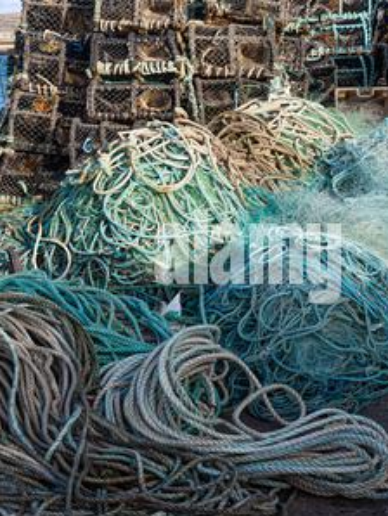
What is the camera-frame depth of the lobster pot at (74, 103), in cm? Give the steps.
Edges: (72, 86), (72, 117)
Actual span parallel to the image plane: about 24.1 cm
Apparent span = 117 - 86 = 31 px
Focal length: about 920 px
Depth = focal length * actual span / apparent span = 920 * 24.1 / 31 = 715.2 cm
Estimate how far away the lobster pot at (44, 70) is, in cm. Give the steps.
Edges: (23, 68), (65, 68)
Actual span parallel to the image plane: about 32.5 cm
Apparent span = 65 - 23 = 42 px
Depth = focal length * actual span / apparent span = 920 * 32.5 / 42 = 711.9 cm
